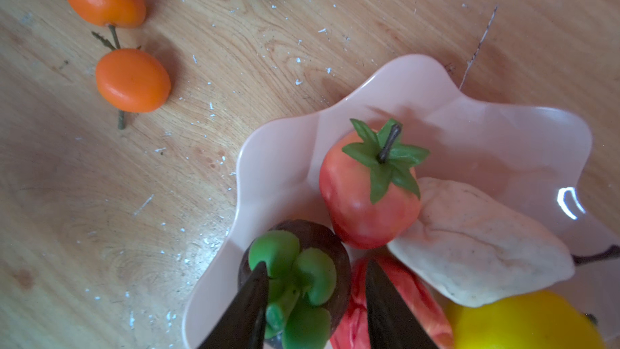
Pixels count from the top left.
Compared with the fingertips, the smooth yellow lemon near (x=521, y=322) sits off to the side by 4.3in right.
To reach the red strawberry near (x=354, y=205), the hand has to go right.
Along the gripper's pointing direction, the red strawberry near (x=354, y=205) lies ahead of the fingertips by 1.1in.
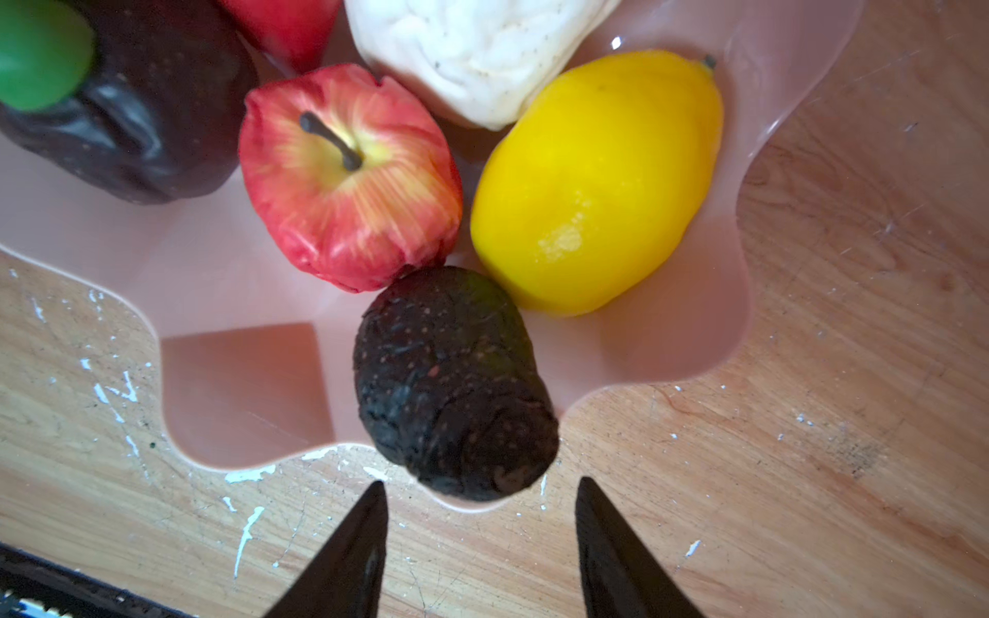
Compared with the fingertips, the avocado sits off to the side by 0.2in left.
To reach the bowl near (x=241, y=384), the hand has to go left.
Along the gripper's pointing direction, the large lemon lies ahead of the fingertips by 1.3in.
